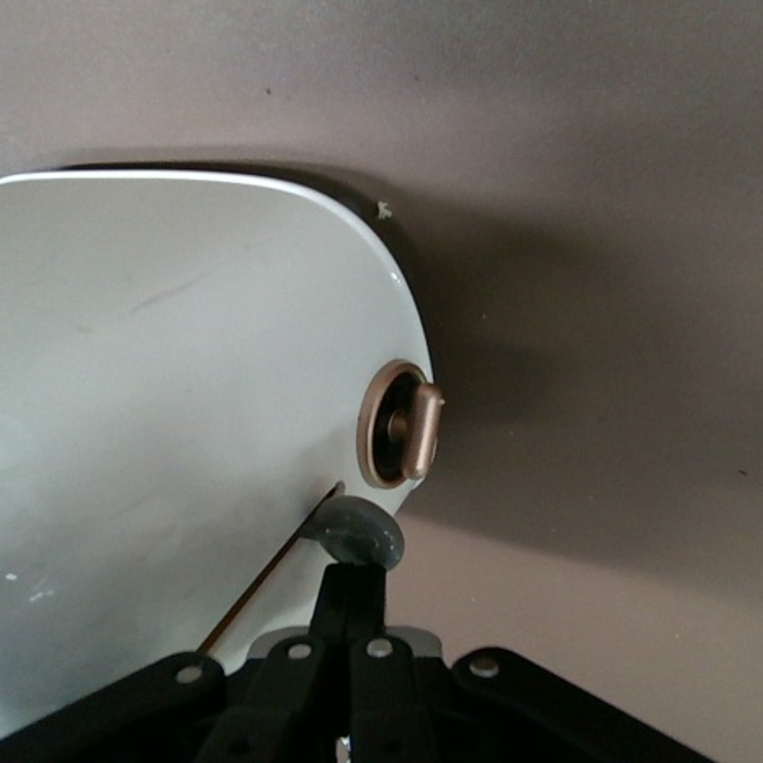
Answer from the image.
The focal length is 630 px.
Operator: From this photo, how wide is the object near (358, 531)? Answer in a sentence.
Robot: A gripper closing on the object near (358, 531) needs an opening of about 16 mm.
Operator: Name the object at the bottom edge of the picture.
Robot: a black robotic gripper
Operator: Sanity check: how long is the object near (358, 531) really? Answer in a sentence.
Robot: The actual length of the object near (358, 531) is close to 25 mm.
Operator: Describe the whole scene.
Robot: A glossy white object with a rounded corner sits on a plain brownish-grey surface and casts a soft shadow to its right. It has a copper-coloured knob near its edge and a narrow slot beside a smooth grey rounded piece. Black gripper fingers reach in from below.
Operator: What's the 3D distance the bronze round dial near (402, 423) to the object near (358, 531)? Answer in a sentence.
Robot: From the bronze round dial near (402, 423) to the object near (358, 531) it is 47 mm.
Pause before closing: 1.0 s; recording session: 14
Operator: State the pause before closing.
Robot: The pause before closing is 1.0 s.
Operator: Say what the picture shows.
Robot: The picture shows a black gripper close to a shiny white object with a copper-coloured knob and a grey rounded piece.
